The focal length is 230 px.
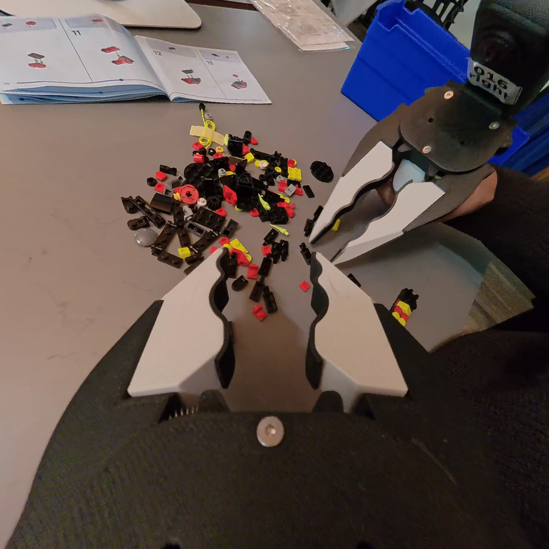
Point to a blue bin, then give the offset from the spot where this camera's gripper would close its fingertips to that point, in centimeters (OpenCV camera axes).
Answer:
[401, 59], offset (18.3, -29.6, 18.0)

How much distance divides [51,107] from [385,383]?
0.305m

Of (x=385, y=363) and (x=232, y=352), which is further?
(x=232, y=352)

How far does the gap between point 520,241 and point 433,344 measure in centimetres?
15.4

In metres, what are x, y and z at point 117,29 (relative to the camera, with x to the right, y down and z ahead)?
(-0.163, -0.255, 0.239)

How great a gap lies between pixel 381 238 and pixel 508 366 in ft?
0.570

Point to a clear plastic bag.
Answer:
[300, 27]

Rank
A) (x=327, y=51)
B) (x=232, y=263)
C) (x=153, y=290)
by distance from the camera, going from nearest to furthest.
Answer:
1. (x=153, y=290)
2. (x=232, y=263)
3. (x=327, y=51)

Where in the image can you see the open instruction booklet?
(119, 62)

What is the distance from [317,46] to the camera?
17.44 inches

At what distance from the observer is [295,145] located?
0.969 feet

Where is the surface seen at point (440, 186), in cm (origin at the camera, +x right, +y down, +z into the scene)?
(12.8, -6.9, 17.9)

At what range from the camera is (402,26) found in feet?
1.403

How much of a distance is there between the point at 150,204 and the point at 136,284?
0.222ft

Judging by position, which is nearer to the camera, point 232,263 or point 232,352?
point 232,352

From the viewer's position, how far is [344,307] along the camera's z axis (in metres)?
0.090

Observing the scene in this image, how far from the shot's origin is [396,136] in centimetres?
19.1

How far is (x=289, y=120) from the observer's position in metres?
0.313

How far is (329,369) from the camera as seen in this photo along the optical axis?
0.225ft

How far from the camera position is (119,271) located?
16.2 centimetres

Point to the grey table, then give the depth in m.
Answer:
(59, 237), 0.157 m
